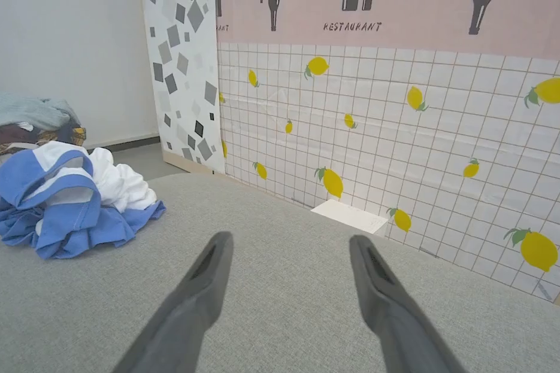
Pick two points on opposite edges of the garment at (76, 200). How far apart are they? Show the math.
Real size ≈ 12.3 cm
Edges: (53, 257), (92, 163)
Size in pixels = √((92 − 53)² + (257 − 163)²) = 102 px
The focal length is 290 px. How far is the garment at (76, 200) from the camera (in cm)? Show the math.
Depth = focal length × real size / size in pixels = 290 × 12.3 / 102 = 35.0 cm
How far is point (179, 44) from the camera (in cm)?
123.5
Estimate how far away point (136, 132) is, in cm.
187.7
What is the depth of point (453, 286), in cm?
32.8
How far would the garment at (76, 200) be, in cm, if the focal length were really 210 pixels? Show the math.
Depth = focal length × real size / size in pixels = 210 × 12.3 / 102 = 25.3 cm
